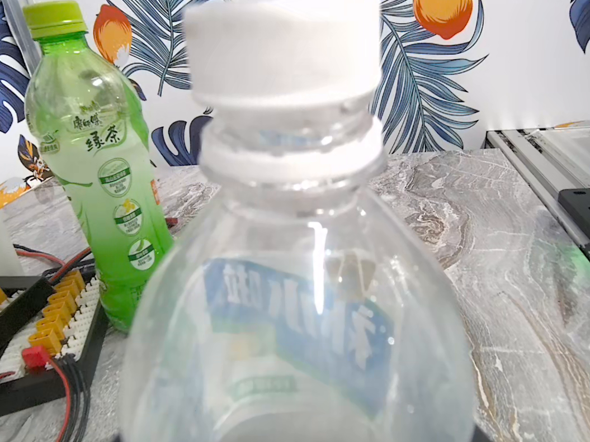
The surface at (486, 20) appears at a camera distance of 49.7 cm.
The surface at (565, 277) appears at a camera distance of 29.4 cm.
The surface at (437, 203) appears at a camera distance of 41.4 cm.
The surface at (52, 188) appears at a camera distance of 58.7 cm.
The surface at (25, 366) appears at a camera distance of 26.3 cm.
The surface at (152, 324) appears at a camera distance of 7.5 cm.
